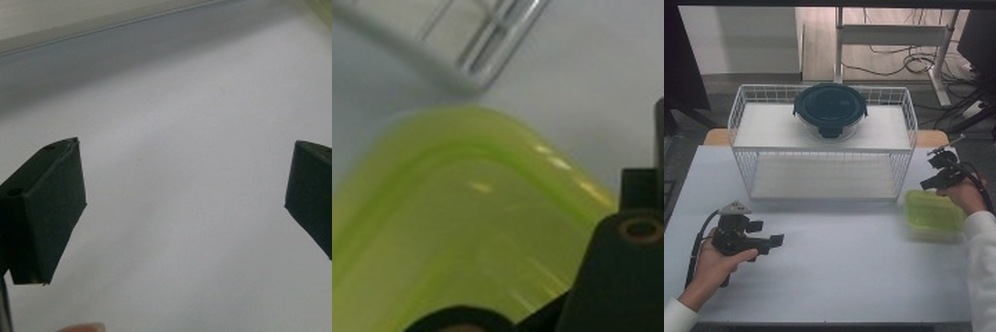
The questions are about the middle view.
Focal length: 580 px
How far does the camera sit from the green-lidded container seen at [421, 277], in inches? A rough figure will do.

7 in.

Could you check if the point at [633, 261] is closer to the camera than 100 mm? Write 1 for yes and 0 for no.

1

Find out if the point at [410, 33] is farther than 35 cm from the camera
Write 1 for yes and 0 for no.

0

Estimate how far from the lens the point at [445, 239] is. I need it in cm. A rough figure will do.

17 cm.

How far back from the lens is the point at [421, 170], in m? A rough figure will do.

0.17 m.

